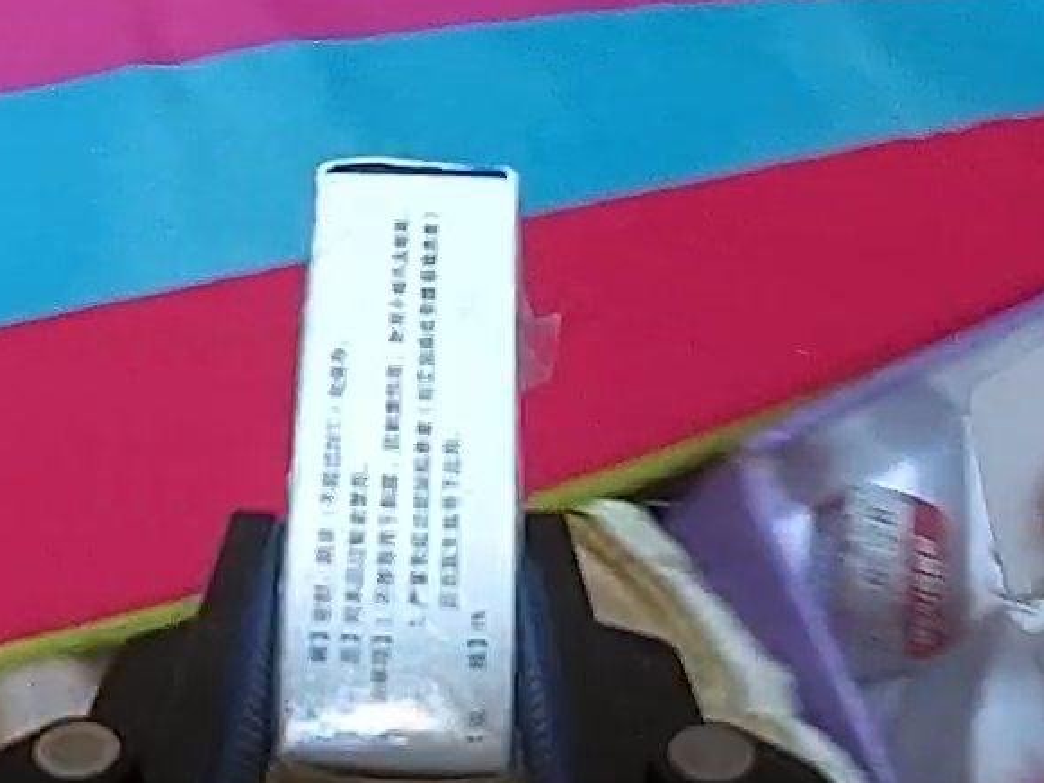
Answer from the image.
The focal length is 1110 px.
<question>Does the narrow white carton at (406, 462) fit in 35 millimeters of space side to side? True or false?</question>
<answer>True</answer>
<question>What distance is the narrow white carton at (406, 462) from the camera at? (in millimetres) Tell me briefly.</question>
<answer>From the lens, the narrow white carton at (406, 462) is about 114 millimeters away.</answer>
